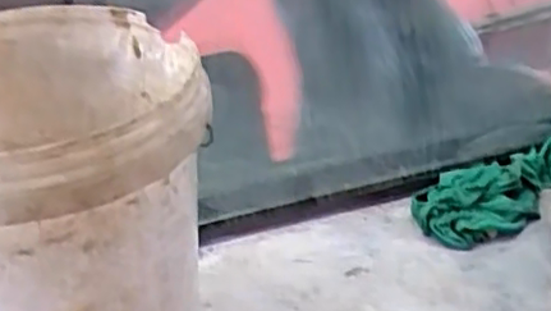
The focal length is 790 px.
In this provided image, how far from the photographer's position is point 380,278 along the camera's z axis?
3.180 ft

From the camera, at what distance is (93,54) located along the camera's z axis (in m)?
0.812

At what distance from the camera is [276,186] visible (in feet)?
3.590

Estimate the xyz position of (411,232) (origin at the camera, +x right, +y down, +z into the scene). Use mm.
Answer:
(177, 101, 1034)

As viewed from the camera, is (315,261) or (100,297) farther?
(315,261)

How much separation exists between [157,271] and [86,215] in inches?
4.45

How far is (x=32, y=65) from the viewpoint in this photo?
0.838m

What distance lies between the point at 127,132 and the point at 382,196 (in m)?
0.570

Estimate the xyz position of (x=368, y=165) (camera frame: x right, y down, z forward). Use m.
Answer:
(0.130, 0.015, 1.111)

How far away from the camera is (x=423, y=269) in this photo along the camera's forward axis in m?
0.975

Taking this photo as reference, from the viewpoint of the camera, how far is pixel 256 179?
1.100 meters

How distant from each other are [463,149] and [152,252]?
0.638m

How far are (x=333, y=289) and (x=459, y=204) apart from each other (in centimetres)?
21.3

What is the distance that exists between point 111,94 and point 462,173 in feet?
1.603

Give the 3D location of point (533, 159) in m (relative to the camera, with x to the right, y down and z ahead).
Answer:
(0.362, 0.006, 1.121)

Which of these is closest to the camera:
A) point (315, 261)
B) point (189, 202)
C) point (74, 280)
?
point (74, 280)

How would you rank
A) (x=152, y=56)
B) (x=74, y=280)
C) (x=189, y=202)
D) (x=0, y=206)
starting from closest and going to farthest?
(x=0, y=206) < (x=74, y=280) < (x=189, y=202) < (x=152, y=56)

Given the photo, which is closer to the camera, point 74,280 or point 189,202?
point 74,280

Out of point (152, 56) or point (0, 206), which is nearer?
point (0, 206)

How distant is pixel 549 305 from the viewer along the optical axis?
0.924m

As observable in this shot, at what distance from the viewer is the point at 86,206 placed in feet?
1.912

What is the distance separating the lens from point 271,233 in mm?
1054

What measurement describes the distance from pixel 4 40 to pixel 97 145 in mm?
320
